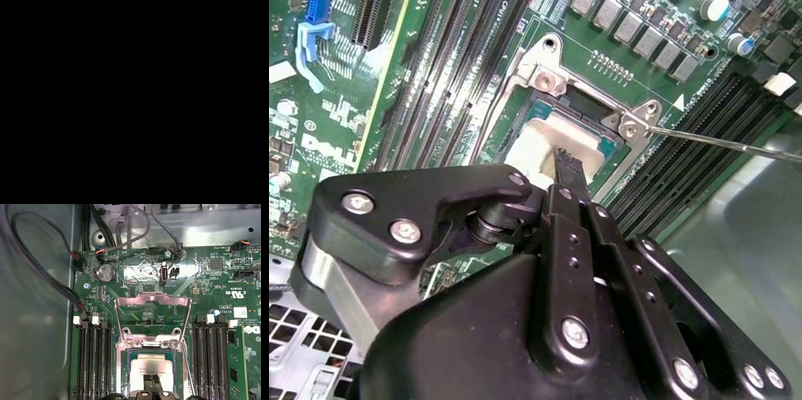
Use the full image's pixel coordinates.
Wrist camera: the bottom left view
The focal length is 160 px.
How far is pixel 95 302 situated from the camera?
0.615ft

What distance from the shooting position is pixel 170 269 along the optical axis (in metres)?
0.18

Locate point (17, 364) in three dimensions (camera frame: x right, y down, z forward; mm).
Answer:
(-79, 42, 111)

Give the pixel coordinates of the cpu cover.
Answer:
[152, 301]

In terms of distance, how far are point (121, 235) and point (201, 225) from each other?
10.0 cm

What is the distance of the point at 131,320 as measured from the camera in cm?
18.0

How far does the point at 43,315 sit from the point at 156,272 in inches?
4.82

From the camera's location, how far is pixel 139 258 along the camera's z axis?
0.19 metres

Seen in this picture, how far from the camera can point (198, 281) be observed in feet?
0.58

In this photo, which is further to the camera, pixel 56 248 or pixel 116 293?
pixel 116 293

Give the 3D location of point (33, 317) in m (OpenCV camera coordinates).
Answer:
(-0.078, 0.011, 0.128)

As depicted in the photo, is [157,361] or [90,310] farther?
[90,310]

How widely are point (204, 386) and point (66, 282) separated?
0.18m

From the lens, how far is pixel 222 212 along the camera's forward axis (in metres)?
0.20

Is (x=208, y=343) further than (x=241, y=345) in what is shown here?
Yes

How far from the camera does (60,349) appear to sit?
167mm

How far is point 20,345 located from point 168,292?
145 mm

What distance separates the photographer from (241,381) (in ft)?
0.45
